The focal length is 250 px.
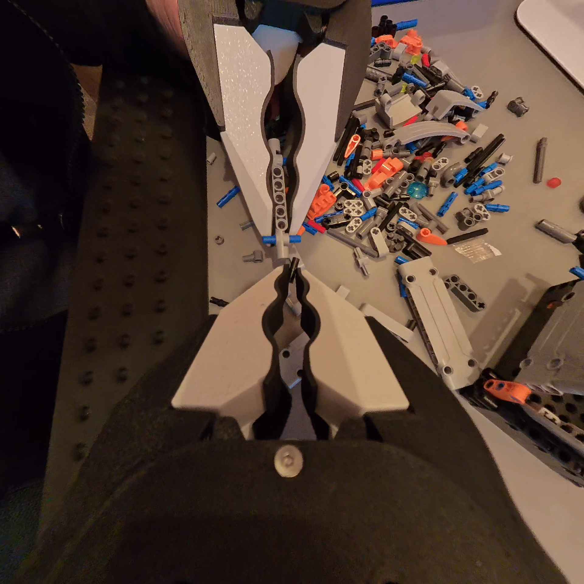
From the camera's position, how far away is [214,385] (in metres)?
0.068

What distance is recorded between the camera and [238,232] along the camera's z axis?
205mm

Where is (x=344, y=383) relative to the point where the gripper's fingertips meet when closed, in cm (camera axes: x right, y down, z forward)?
(1.4, 4.1, -8.3)

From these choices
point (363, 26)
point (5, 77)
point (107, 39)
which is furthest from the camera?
point (107, 39)

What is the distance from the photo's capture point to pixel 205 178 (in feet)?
0.708

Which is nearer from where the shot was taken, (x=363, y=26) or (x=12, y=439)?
(x=363, y=26)

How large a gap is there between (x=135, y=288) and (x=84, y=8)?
212mm

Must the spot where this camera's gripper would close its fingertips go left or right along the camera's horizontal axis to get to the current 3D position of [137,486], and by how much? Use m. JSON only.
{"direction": "left", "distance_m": 0.029}

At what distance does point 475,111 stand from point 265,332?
275 millimetres

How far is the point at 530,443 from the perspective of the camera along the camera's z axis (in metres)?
0.140

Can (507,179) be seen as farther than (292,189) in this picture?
Yes

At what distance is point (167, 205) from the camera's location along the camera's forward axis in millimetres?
192

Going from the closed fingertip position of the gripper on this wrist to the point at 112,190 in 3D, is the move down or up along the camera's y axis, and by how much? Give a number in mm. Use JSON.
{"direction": "up", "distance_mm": 67}

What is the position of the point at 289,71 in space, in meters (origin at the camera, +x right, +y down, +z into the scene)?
(-0.001, -0.116, 0.129)

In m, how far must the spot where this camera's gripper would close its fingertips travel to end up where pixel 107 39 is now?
0.251

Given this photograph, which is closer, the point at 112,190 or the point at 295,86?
the point at 295,86

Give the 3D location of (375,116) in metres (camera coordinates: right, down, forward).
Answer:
(0.077, -0.163, 0.227)

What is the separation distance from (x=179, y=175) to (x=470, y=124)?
257mm

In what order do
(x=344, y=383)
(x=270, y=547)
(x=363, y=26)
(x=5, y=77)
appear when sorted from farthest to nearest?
1. (x=5, y=77)
2. (x=363, y=26)
3. (x=344, y=383)
4. (x=270, y=547)

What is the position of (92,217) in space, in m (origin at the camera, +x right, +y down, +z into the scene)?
(-0.157, -0.059, 0.193)

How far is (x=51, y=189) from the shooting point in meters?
0.201

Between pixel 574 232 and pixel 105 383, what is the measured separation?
0.354 meters

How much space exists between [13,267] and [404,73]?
35.5 cm

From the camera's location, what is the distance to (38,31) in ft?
0.469

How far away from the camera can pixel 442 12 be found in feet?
0.841

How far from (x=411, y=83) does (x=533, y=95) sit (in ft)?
0.360

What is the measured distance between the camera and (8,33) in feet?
0.461
